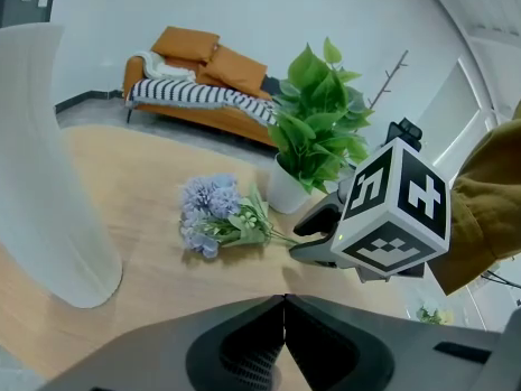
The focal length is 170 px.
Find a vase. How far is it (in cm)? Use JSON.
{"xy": [287, 195], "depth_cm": 33.1}
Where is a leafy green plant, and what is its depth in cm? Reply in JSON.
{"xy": [312, 83], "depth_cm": 24.4}
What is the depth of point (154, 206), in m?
0.241
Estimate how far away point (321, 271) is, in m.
0.299
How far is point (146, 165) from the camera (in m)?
0.291
